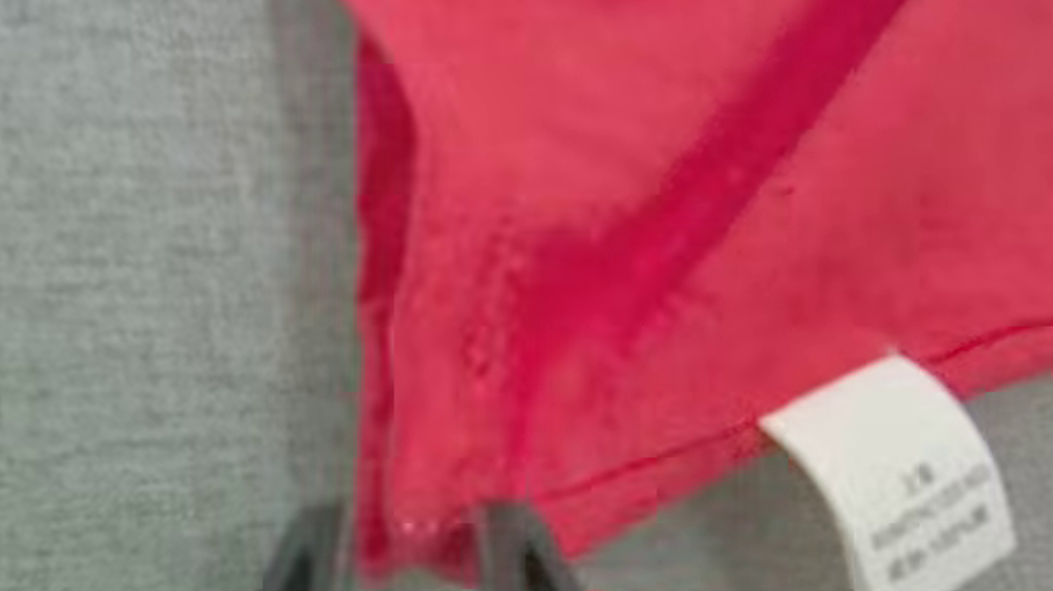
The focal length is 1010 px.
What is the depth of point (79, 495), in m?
0.104
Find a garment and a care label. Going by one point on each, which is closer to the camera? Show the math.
Garment: pixel (955, 25), depth ≈ 14.8 cm
Care label: pixel (873, 431), depth ≈ 11.6 cm
Compare the depths: 11.6 < 14.8
Closer to the camera: care label
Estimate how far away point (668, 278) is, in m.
0.127
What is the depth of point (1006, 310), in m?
0.147
